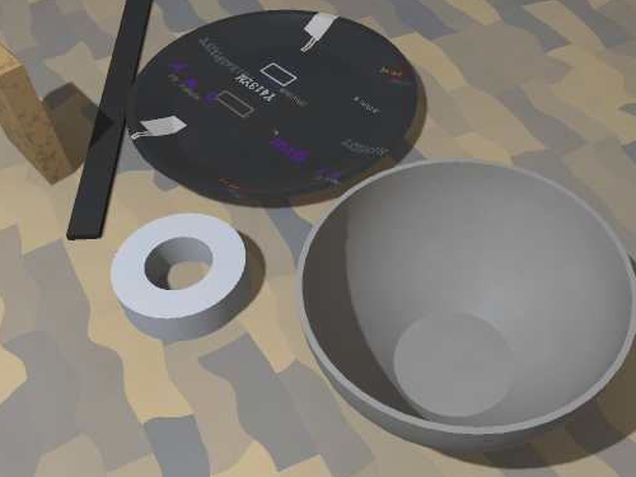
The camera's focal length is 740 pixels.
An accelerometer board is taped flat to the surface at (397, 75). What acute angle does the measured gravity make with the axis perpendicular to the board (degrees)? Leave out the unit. 30
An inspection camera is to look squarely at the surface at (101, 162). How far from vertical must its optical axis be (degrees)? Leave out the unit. 0
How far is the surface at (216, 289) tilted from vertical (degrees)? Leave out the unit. 90
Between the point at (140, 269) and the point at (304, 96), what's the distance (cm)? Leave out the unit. 15.9
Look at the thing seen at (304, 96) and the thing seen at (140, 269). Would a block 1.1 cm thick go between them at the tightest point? yes
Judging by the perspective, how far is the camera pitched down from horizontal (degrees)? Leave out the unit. 50
